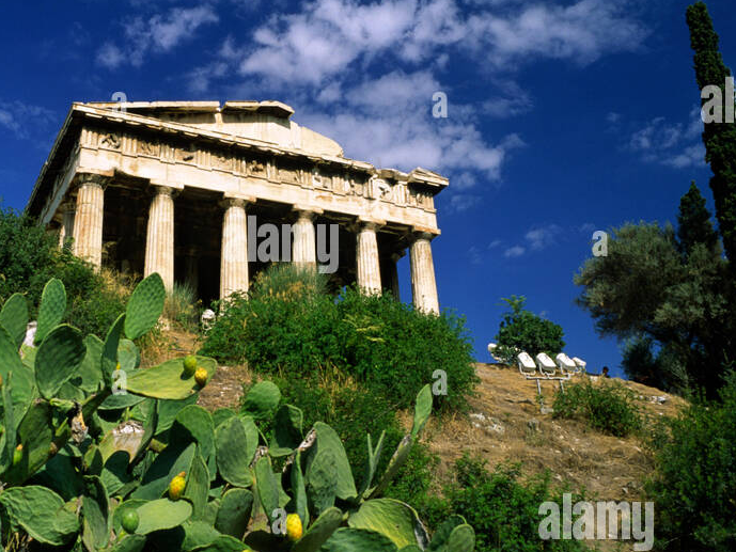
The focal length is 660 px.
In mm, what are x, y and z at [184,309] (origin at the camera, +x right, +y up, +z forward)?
(-4773, -851, 16520)

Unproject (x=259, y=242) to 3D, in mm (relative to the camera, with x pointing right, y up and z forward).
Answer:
(-4432, 1320, 26030)

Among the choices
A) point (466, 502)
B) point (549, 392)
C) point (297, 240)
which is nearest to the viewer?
point (466, 502)

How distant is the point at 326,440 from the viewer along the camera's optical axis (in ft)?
5.57

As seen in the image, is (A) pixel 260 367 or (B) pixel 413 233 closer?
(A) pixel 260 367

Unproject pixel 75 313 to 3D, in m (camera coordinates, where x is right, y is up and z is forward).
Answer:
(-5.42, -0.69, 11.57)

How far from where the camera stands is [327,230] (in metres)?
27.9

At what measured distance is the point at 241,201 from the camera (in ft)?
81.1

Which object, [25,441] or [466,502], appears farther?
[466,502]

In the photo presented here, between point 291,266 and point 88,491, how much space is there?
16.4m

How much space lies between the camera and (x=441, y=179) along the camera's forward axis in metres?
29.9

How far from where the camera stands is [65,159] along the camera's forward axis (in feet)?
78.6

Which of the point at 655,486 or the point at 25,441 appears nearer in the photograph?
the point at 25,441

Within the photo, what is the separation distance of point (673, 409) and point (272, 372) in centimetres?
1025

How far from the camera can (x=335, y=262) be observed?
28.4 meters

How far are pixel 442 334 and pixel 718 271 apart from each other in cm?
1823

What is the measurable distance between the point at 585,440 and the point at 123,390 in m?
11.7

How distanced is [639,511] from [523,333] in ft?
64.3

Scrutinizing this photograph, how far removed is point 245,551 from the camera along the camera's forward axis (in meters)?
1.29

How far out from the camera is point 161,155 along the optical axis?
2326 cm

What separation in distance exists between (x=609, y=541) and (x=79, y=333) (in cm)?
827

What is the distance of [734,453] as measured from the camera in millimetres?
7982

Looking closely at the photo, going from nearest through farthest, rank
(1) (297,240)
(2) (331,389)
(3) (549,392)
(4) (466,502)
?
(4) (466,502), (2) (331,389), (3) (549,392), (1) (297,240)
